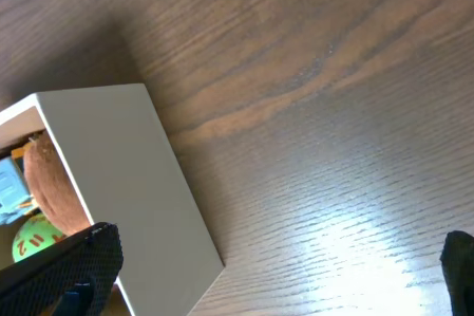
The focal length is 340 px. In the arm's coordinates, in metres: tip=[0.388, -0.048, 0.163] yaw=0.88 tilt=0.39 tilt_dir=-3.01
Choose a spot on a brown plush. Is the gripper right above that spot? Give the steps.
Brown plush: at (51, 187)
Where the gripper would land: (347, 138)
Gap right in the picture ≈ -0.192 m
Gap up in the picture ≈ -0.029 m
Picture right, in the arm's axes = (cos(yaw), sin(yaw)) = (cos(0.88), sin(0.88)) = (0.637, 0.771)
Picture up, in the arm's axes = (-sin(yaw), cos(yaw)) = (-0.771, 0.637)
Move = gap right × picture right + gap up × picture up = -0.192 × (0.637, 0.771) + (-0.029) × (-0.771, 0.637) = (-0.100, -0.167) m
Goal = tip + move = (0.388, -0.048) + (-0.100, -0.167) = (0.288, -0.215) m
Distance to move = √((-0.100)² + (-0.167)²) = 0.195 m
Lined up (within 0.02 m)? 0.195 ≥ 0.02, so no
